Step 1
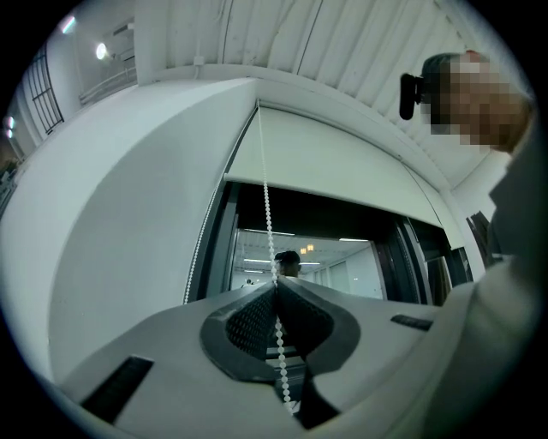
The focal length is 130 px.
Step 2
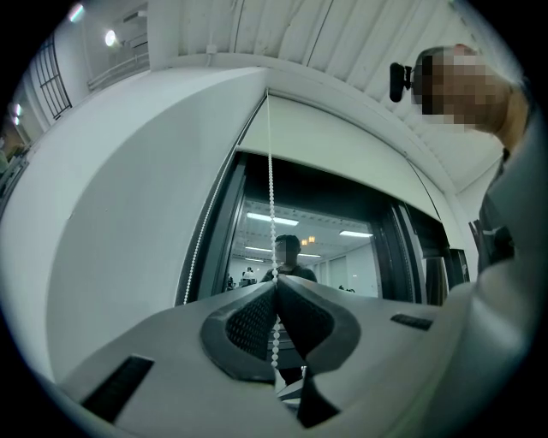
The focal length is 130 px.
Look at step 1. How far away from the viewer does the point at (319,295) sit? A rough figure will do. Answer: Approx. 71 mm.
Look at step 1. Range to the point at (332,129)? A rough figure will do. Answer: Approx. 891 mm.
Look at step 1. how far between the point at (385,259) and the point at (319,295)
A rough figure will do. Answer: Approx. 762 mm.
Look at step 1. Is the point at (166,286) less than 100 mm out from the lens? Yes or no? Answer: No.
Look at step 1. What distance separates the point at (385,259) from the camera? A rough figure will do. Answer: Approx. 545 mm.
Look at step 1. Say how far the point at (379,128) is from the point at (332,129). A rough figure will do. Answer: Approx. 594 mm.
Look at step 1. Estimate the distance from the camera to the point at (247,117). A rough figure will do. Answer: Approx. 640 mm.
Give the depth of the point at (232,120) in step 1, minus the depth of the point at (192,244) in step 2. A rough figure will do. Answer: 120 mm.
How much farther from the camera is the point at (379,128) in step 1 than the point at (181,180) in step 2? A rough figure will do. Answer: 721 mm.
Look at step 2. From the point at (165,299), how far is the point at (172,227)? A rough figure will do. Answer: Approx. 132 mm.
